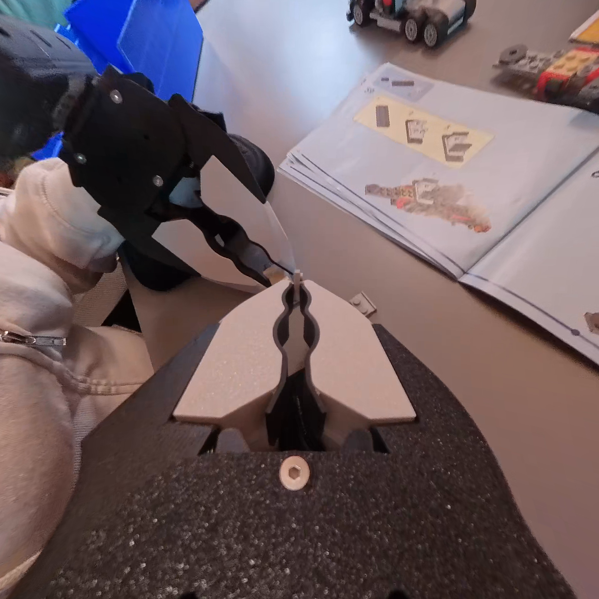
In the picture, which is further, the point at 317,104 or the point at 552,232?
the point at 317,104

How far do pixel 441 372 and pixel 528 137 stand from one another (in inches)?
6.56

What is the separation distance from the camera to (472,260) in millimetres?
156

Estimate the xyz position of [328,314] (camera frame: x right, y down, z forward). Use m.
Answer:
(0.012, 0.006, 0.101)

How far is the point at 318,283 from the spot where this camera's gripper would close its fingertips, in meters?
0.052

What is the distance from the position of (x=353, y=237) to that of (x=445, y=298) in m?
0.078

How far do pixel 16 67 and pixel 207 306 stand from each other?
0.555 ft

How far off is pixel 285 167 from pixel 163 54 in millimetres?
244

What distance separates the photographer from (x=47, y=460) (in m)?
0.144

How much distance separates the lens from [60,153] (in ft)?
0.468

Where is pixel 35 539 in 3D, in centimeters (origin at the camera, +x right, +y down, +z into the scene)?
(-13.4, 12.2, 12.8)

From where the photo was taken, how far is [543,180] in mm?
155

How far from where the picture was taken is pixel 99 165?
14.7 centimetres

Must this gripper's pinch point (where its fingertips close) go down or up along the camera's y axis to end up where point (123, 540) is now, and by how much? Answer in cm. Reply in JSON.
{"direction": "down", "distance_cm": 4.8}

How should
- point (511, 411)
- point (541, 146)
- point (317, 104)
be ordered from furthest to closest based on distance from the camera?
point (317, 104), point (541, 146), point (511, 411)

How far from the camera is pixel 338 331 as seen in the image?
3.65 inches

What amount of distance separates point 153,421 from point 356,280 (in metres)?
0.150

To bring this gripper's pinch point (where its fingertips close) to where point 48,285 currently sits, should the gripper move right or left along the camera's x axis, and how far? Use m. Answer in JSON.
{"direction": "left", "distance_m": 0.196}

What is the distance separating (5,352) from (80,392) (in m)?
0.055

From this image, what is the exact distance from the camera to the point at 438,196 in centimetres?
17.9

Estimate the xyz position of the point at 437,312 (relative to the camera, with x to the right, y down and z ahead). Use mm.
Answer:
(86, 8, 155)

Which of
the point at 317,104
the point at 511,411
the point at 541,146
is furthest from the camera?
the point at 317,104

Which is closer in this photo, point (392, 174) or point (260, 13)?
point (392, 174)

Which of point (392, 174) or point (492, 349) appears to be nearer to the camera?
point (492, 349)

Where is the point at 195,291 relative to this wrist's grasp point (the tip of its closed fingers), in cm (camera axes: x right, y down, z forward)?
(-9.7, 0.1, 9.5)

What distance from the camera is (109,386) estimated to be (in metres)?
0.203

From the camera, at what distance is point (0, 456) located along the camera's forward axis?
0.419 feet
